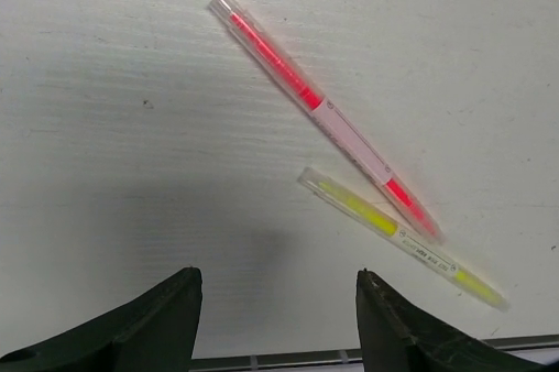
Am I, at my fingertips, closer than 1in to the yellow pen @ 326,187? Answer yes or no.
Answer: No
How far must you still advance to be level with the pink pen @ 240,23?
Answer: 2.9in.
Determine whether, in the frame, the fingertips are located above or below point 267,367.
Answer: The fingertips appear above point 267,367 in the frame.
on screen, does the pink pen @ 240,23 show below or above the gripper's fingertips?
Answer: In the picture, the pink pen @ 240,23 is above the gripper's fingertips.
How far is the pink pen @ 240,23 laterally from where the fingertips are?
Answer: About 0.5in to the left, I think.
